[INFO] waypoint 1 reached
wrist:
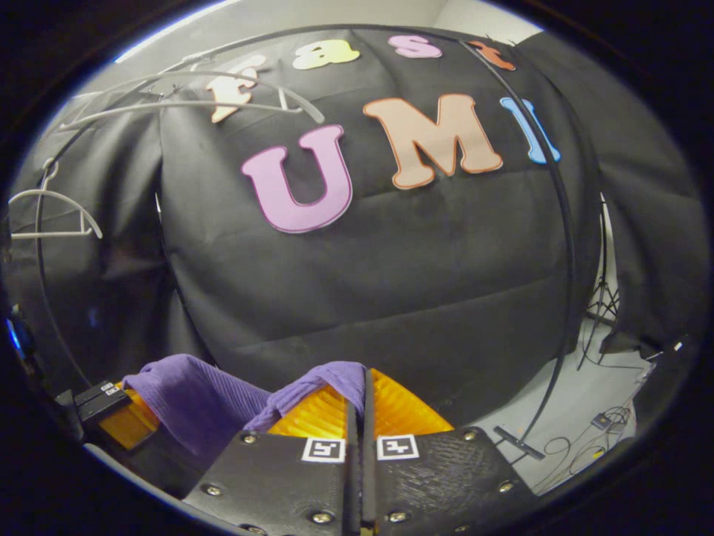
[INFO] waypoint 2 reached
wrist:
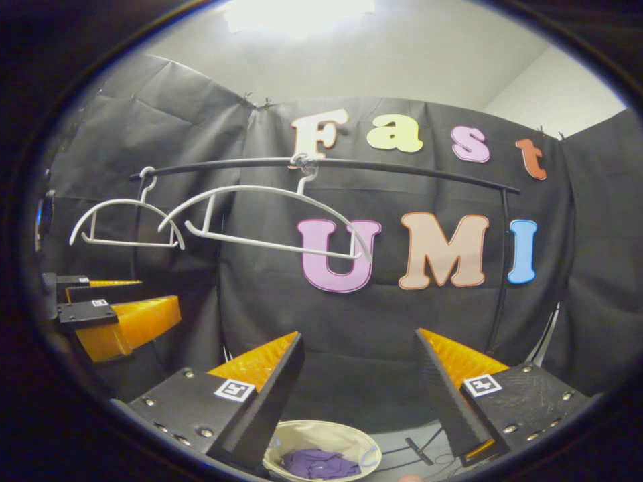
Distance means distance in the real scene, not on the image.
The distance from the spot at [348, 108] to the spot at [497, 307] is 42.1 inches.
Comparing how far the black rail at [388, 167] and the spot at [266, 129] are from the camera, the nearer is the black rail at [388, 167].
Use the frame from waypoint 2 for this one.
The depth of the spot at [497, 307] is 13.6 inches.
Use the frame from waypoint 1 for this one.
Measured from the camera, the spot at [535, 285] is 22.2 inches away.
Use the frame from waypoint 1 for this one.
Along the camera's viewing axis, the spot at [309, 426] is 3.0 inches out.
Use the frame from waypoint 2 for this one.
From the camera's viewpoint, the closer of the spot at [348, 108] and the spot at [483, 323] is the spot at [483, 323].
